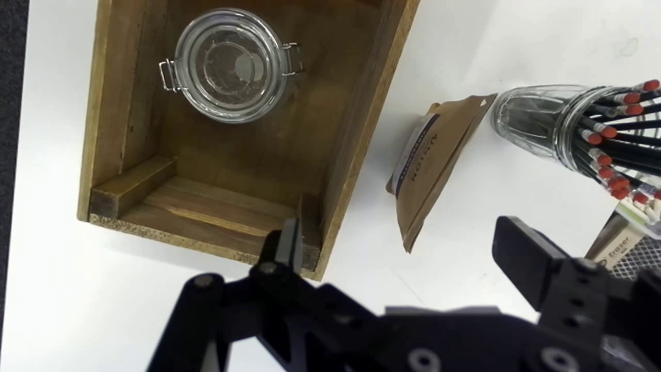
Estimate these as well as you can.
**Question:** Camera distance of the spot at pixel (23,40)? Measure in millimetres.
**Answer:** Approximately 1049 millimetres.

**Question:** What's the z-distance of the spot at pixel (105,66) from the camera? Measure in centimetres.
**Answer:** 26.4 centimetres from the camera.

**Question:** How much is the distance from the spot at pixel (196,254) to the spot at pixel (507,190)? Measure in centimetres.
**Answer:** Estimated: 41.9 centimetres.

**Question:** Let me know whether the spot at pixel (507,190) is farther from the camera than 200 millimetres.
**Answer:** yes

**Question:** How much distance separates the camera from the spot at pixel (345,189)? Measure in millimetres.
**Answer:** The spot at pixel (345,189) sits about 301 millimetres away.

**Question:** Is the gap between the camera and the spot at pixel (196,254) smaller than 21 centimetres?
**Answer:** no

